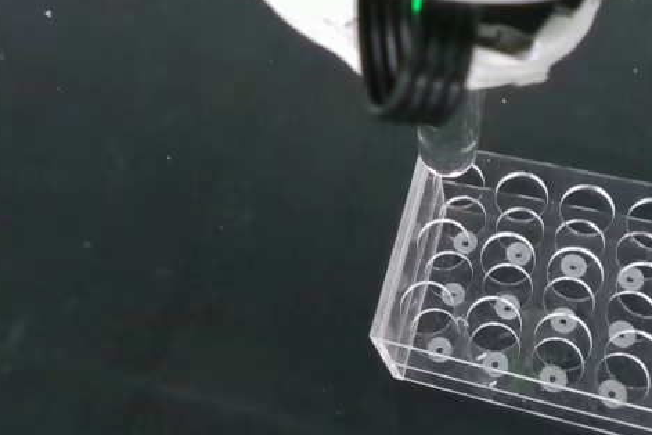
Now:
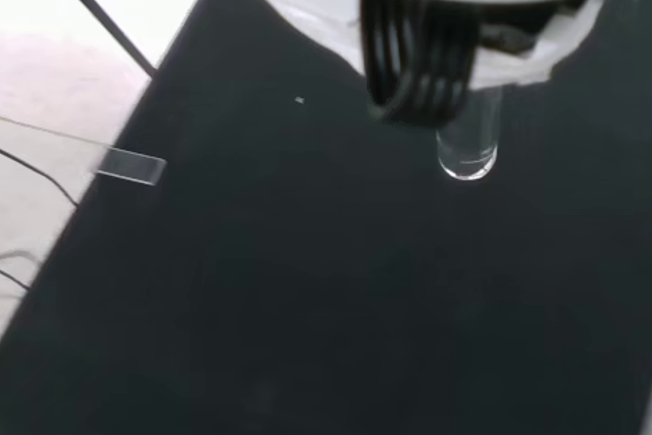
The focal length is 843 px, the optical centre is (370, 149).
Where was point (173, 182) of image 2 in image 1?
out of view
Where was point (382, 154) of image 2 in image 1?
[142, 62]
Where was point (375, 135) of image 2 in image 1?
[135, 42]
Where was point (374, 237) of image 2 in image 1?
[131, 151]
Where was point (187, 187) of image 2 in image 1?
out of view
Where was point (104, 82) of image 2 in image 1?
out of view
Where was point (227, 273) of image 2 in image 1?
out of view
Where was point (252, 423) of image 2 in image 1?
out of view
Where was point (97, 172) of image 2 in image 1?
out of view
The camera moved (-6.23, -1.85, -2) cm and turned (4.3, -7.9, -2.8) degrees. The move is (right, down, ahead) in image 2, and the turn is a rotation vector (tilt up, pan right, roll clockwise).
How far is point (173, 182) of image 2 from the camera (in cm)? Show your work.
Match in image 1: out of view, so can't triangulate
Depth by eye ~ 49.6 cm
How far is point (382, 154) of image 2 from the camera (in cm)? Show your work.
Match in image 1: (142, 62)
Lens distortion: small
With the camera's turn undone = (142, 62) rotated by (-4.3, 7.9, 2.8) degrees = (267, 119)
Disparity in x = 267 - 382 = -115 px
Pixels from centre = 267 - 370 = -103 px
Depth = (focal length * move right - pixels from centre * move ahead) / disparity = (843 * (-6.23) - (-103) * (-2)) / (-115) = (-5251.89 - 206) / (-115) = -5457.89 / (-115) = 47.5 cm
